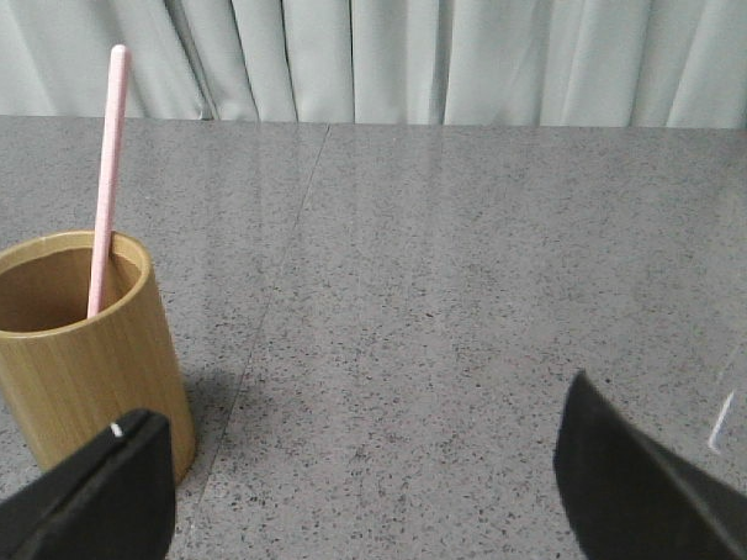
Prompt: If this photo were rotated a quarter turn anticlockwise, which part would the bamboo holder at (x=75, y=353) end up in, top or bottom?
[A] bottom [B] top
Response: A

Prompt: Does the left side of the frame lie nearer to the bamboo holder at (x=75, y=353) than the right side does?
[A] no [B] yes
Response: B

